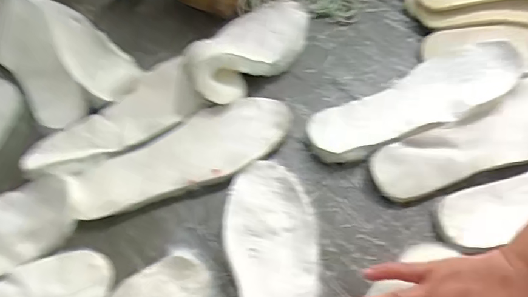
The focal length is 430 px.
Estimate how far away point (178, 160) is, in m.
0.498
